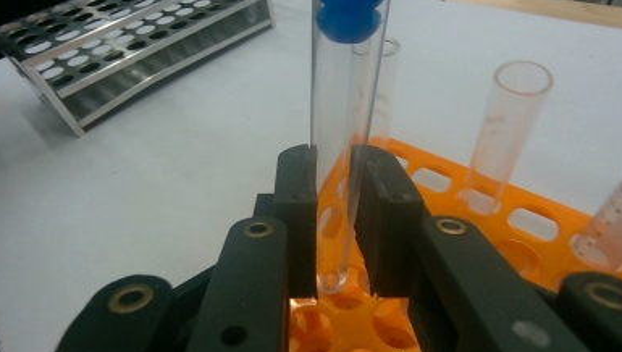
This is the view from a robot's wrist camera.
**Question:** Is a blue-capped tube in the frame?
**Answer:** Yes

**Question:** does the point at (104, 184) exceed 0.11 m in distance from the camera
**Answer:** Yes

